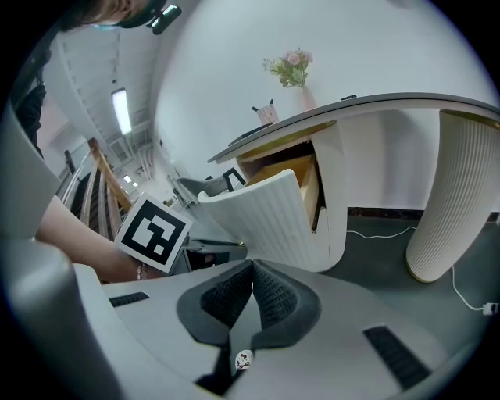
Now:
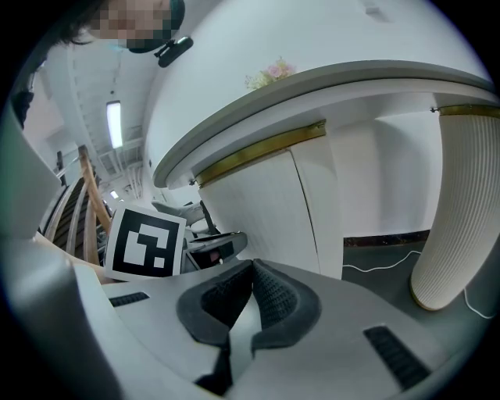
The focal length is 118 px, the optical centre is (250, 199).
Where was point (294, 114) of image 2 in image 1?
[318, 123]
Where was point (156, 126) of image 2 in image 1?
[165, 106]
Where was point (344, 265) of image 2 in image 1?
[348, 230]
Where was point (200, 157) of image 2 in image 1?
[260, 143]
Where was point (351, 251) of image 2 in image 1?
[356, 220]
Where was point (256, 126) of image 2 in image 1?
[297, 128]
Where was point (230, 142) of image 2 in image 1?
[281, 136]
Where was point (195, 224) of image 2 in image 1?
[218, 195]
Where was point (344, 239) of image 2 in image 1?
[351, 208]
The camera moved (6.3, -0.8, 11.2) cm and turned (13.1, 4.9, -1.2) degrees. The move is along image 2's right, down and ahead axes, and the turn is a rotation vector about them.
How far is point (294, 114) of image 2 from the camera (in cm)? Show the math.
Same point in image 1: (318, 123)
Lens distortion: too large to triangulate
Estimated depth ≈ 9.3 cm
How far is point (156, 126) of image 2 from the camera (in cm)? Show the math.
Same point in image 1: (165, 106)
Lens distortion: too large to triangulate
Estimated depth ≈ 142.5 cm
